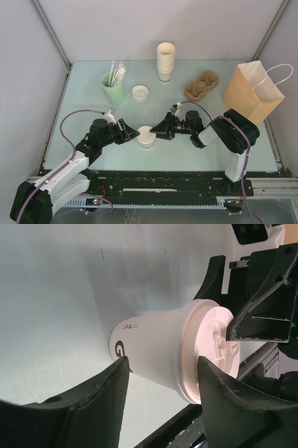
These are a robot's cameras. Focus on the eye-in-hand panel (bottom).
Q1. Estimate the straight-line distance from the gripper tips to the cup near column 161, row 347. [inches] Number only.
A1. 0.5

